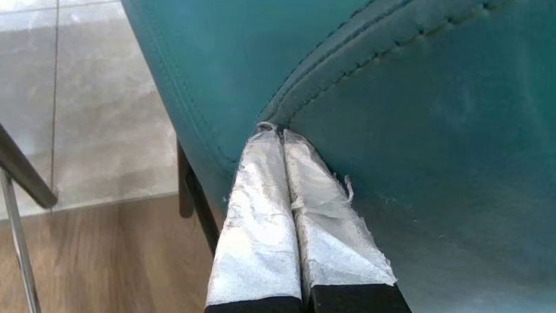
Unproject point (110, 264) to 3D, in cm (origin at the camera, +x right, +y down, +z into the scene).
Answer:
(-29.9, 19.2, 77.7)

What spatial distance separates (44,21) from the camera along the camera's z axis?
41.31 inches

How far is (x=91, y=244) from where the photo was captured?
78.9 centimetres

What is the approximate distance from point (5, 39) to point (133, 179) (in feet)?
1.608

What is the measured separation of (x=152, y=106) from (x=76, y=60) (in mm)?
222

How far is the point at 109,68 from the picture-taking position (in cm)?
100.3

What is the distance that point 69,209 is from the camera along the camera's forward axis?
0.816 m

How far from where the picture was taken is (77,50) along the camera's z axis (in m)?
1.016

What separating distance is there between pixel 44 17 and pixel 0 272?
24.82 inches

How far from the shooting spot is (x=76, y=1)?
1.096 meters

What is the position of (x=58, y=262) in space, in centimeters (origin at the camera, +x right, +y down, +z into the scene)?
(-39.0, 18.8, 76.4)

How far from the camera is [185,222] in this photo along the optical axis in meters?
0.836

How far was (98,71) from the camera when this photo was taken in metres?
0.994

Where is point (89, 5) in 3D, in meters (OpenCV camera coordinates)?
(-0.473, -0.378, 1.096)

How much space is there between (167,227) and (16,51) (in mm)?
566

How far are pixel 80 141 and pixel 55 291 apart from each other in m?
0.306

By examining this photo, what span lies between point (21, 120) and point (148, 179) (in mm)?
302

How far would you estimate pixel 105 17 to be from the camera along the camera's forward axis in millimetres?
1082
